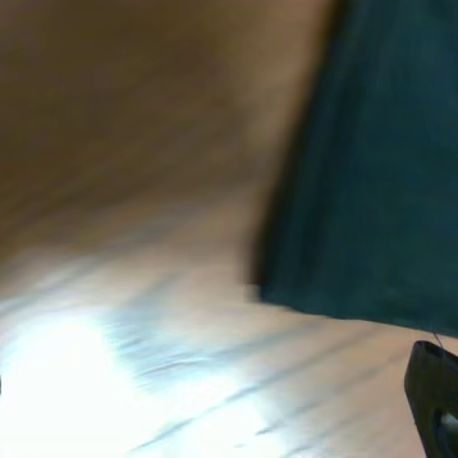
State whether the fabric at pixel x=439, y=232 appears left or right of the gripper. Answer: right
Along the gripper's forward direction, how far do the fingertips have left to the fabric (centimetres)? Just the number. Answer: 8.4
